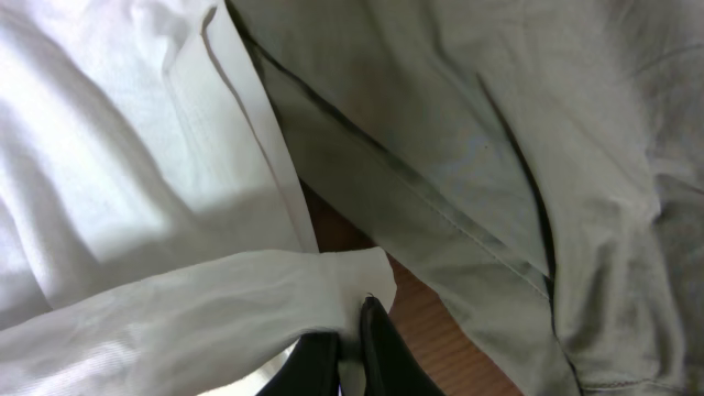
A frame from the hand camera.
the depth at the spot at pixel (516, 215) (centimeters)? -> ~16.4 cm.
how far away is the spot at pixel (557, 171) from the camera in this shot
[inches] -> ~6.3 in.
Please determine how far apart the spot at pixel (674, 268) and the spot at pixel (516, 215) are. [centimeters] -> ~7.6 cm.
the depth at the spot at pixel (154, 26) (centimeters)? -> ~16.4 cm.
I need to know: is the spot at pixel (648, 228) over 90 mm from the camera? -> Yes.
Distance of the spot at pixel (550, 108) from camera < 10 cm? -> No.
